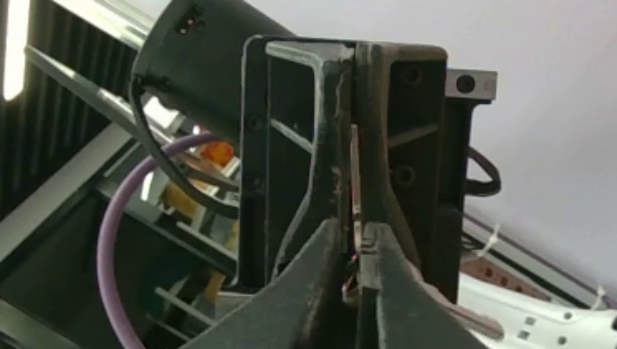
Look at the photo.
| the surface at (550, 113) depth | 27 inches |
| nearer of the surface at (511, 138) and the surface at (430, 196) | The surface at (430, 196) |
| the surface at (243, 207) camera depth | 9 inches |
